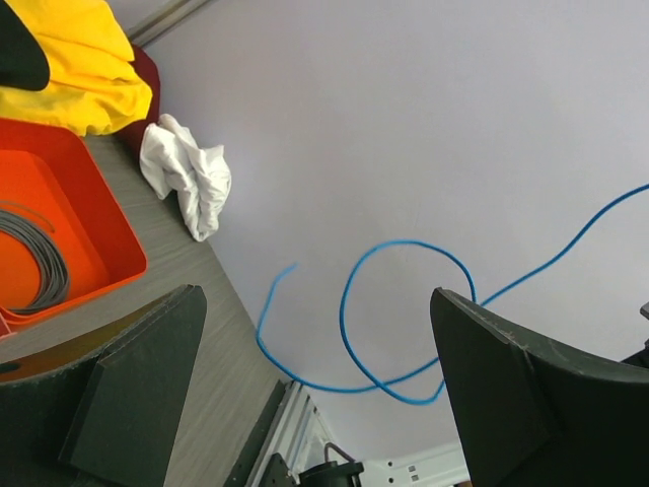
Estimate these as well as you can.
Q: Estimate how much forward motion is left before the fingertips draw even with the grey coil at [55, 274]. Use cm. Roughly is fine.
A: 15
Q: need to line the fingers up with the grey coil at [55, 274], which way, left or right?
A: left
